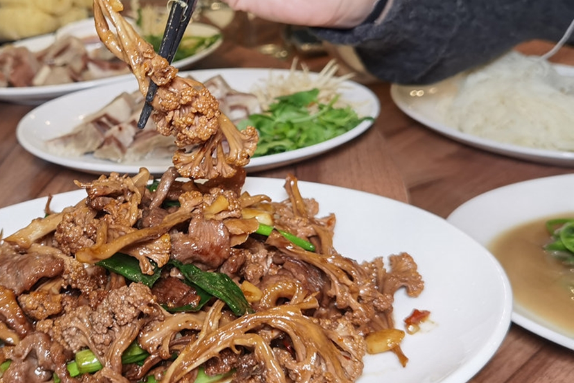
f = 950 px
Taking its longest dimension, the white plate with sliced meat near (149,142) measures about 24.4 cm.
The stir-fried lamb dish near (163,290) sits 46.1 cm from the camera.
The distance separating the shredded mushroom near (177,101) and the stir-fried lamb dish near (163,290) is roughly 9.2 cm.
